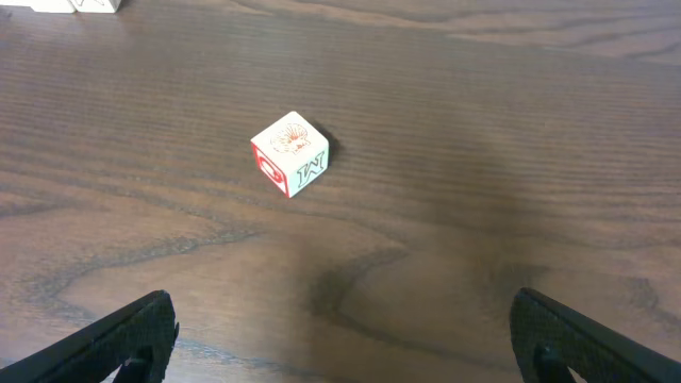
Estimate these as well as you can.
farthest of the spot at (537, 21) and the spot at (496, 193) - the spot at (537, 21)
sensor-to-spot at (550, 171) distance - 21.8 centimeters
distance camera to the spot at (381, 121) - 23.0 centimeters
